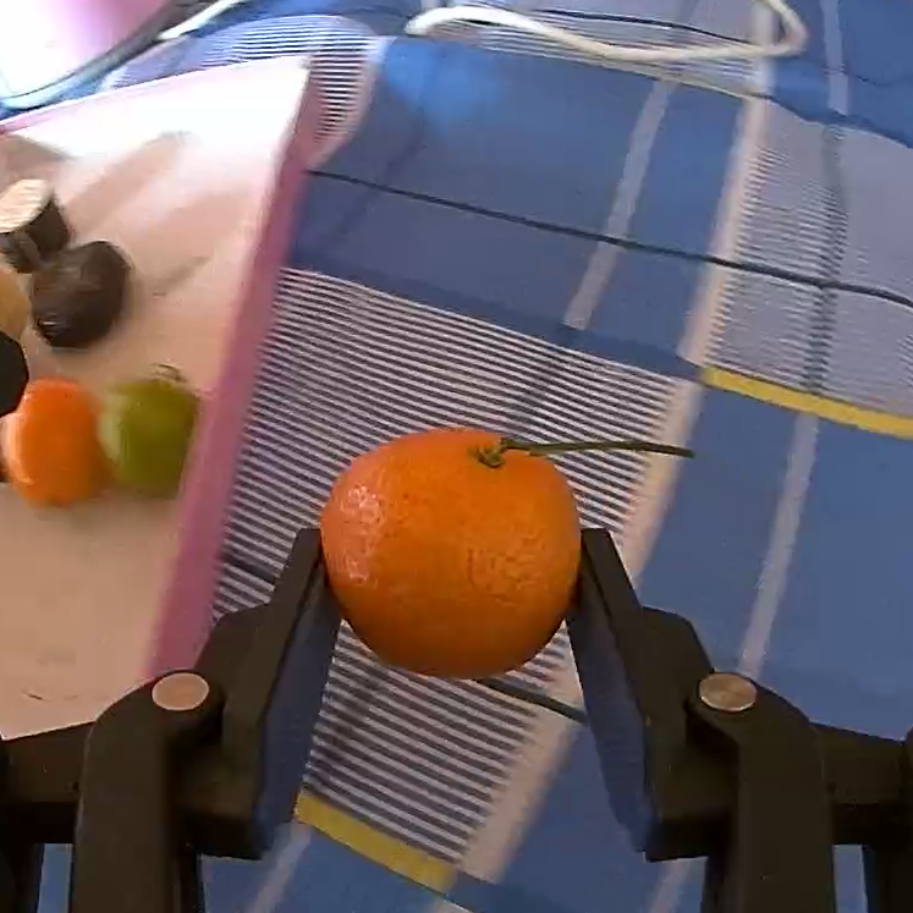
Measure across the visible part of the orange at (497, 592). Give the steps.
Actual size ≈ 3.5 cm
Opposite edges: (491, 677), (508, 438)
Apparent size = sqrt((508 - 491)^2 + (677 - 438)^2) = 240 px
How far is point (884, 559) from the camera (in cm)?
16.6
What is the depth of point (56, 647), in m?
0.176
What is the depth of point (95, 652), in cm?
17.4
